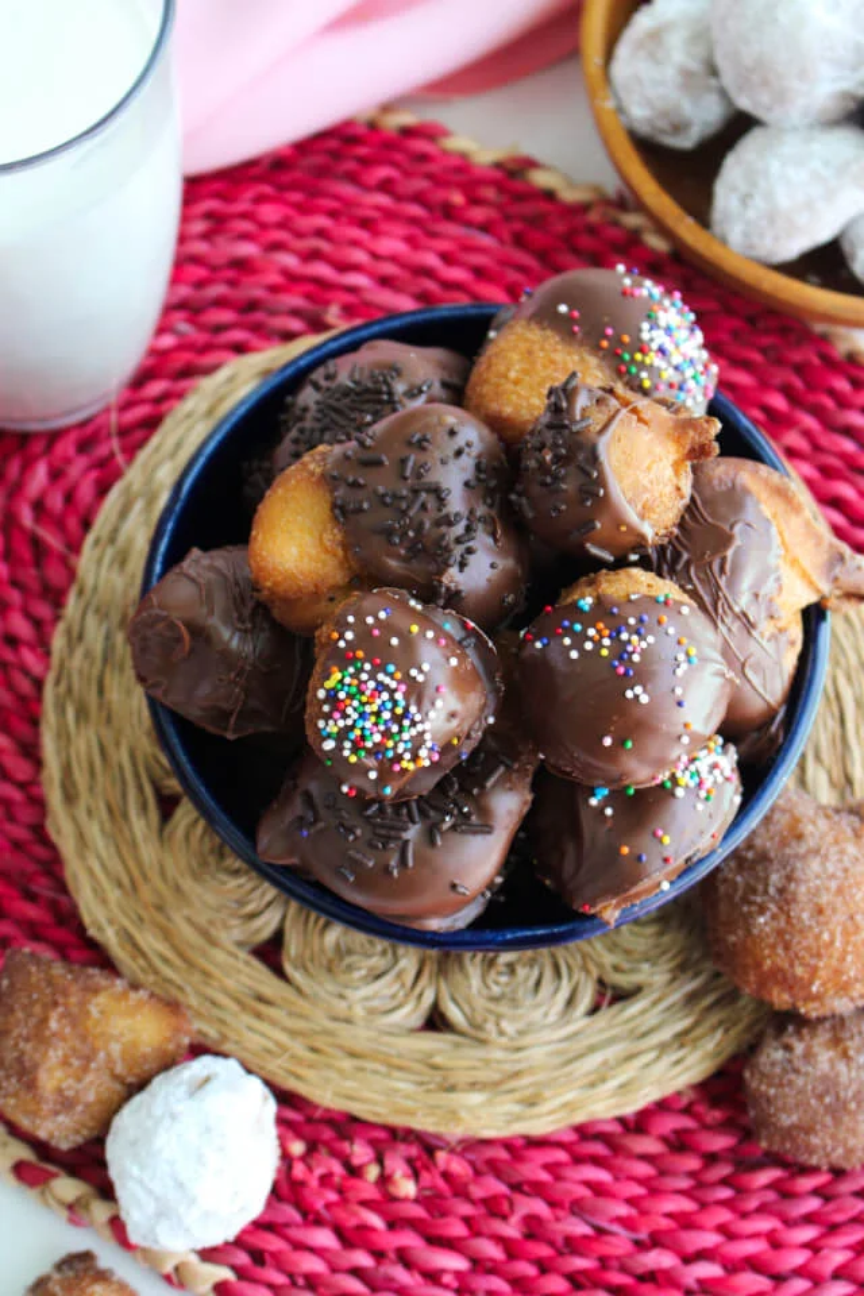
Q1. What's the depth of the navy blue bowl at (251, 764) in this frame?
A. 0.184 meters
B. 0.296 meters
C. 0.766 meters
D. 0.477 meters
A1. D.

Q2. Please report the distance between the lens and the golden brown fried dough at (394, 523).
A. 0.801 meters
B. 0.414 meters
A2. B.

Q3. Please tell me whether point (764, 505) or point (258, 255) is farther from the camera.
A. point (258, 255)
B. point (764, 505)
A3. A.

Q4. Distance of point (764, 215) from the lens?
A. 2.222 meters
B. 1.095 meters
C. 4.510 meters
D. 0.539 meters
A4. D.

